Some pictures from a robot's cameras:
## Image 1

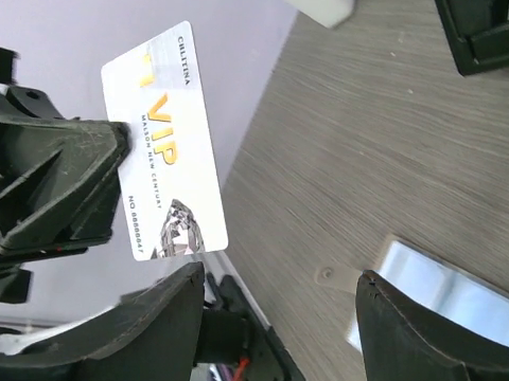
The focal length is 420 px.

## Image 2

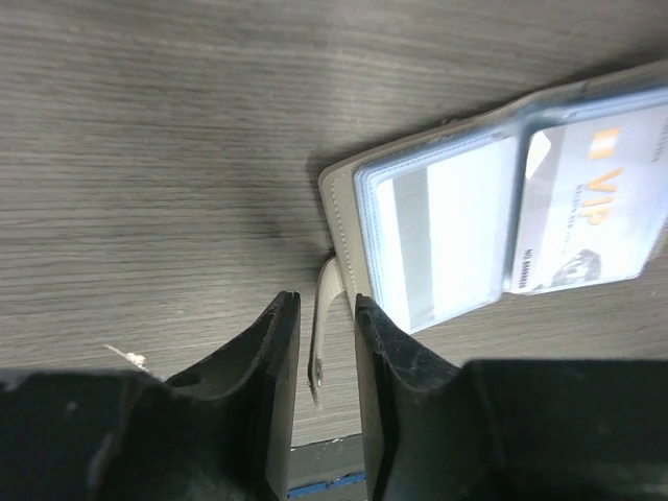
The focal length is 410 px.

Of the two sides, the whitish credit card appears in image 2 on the right.
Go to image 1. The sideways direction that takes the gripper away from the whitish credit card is right.
